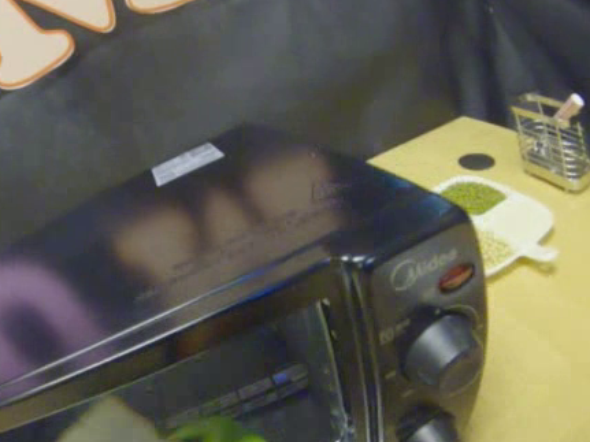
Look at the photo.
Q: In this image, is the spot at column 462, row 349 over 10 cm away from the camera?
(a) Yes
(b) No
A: (a)
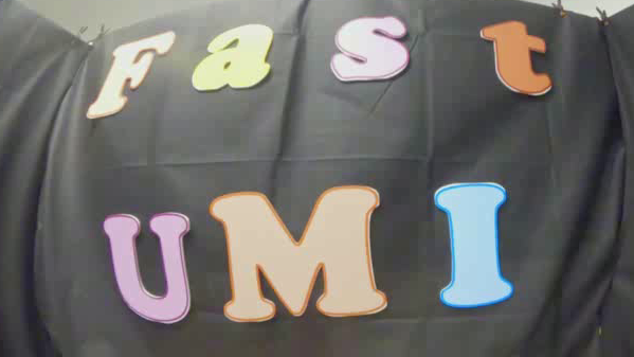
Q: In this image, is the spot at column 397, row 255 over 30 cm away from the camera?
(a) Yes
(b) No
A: (a)
